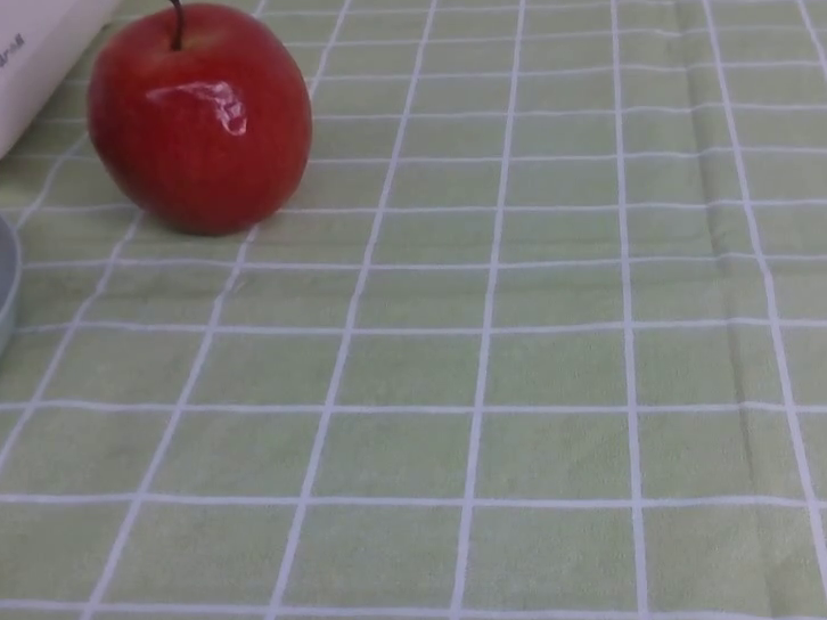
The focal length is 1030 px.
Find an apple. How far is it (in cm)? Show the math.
Position in the image: (198, 106)
Edges: (112, 177), (292, 58)
Size in the image = sqrt((292 - 112)**2 + (177 - 58)**2) = 216 px
Physical size ~ 7.9 cm
Depth = focal length * physical size / size in the image = 1030 * 7.9 / 216 = 37.7 cm
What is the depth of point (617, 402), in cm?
32.2
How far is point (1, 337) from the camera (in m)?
0.343
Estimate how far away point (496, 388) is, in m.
0.332
